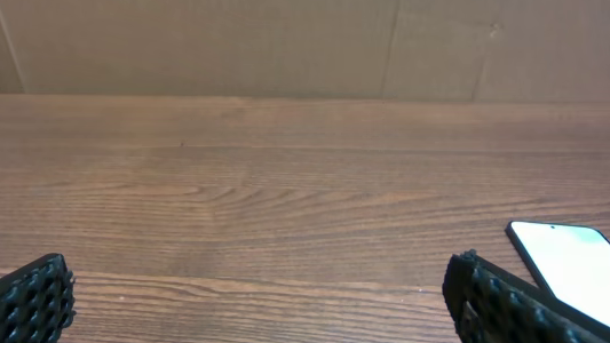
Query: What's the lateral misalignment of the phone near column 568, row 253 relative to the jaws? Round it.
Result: Right by 26 cm
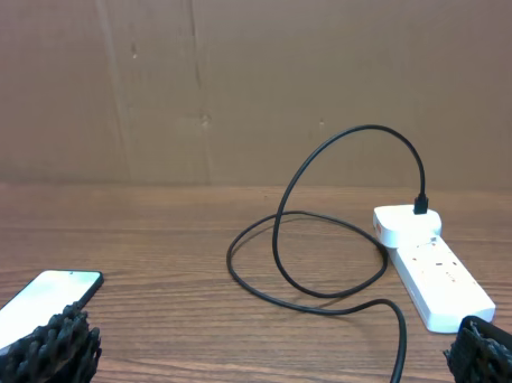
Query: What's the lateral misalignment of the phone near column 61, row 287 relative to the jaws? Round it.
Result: Left by 24 cm
